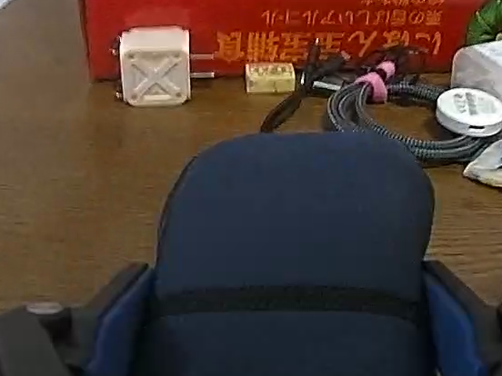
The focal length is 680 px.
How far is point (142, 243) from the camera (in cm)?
29.7
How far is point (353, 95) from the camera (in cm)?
40.0
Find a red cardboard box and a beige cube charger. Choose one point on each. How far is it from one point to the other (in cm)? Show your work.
Red cardboard box: pixel (250, 19), depth ~ 42.7 cm
Beige cube charger: pixel (154, 55), depth ~ 39.8 cm
Difference across the image ~ 6.1 cm
Depth difference = 42.7 - 39.8 = 2.9 cm
Total distance = sqrt(difference across the image**2 + depth difference**2) = sqrt(6.1**2 + 2.9**2) = 6.8 cm
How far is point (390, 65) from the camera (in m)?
0.421
